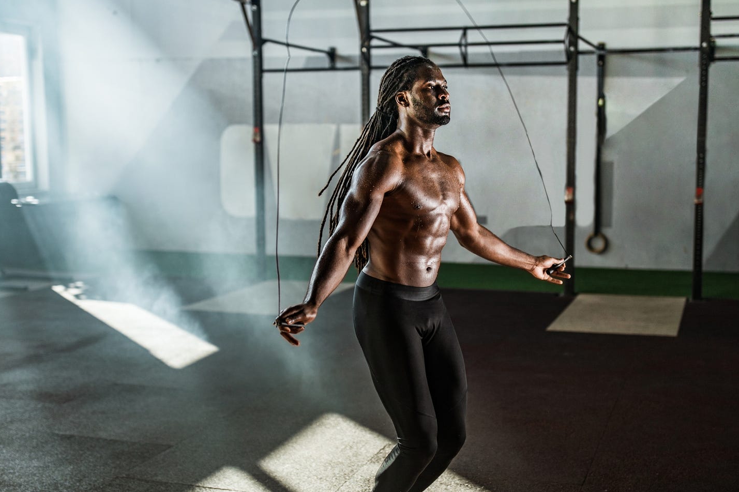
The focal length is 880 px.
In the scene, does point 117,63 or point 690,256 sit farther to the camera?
point 117,63

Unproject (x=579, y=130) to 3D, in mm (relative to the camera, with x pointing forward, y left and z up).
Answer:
(8902, -2131, 1173)

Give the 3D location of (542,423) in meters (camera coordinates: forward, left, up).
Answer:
(4.12, -0.82, -0.84)

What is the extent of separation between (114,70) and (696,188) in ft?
22.4

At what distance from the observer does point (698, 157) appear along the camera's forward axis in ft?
22.6

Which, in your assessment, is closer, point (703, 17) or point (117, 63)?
point (703, 17)

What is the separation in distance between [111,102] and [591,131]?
18.3 feet

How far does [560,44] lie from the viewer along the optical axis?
892 centimetres

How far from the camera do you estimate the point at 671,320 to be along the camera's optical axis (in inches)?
251

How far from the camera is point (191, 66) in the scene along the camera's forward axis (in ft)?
33.5

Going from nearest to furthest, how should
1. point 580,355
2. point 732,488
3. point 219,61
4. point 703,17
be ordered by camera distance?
point 732,488
point 580,355
point 703,17
point 219,61

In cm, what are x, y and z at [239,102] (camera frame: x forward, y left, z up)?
(1007, 147, 162)

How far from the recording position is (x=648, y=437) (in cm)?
386

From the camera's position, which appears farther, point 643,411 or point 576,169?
point 576,169

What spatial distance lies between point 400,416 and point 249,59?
316 inches

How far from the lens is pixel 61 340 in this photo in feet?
20.0

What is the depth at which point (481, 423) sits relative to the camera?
13.6 feet

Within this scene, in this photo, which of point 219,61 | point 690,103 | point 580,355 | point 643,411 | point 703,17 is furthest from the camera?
point 219,61

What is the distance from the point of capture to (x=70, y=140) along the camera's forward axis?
35.5 feet

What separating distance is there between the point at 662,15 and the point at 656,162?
4.66 feet

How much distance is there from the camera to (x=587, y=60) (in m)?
8.81

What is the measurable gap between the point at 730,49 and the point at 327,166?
4290 millimetres

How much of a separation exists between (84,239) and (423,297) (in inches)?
329
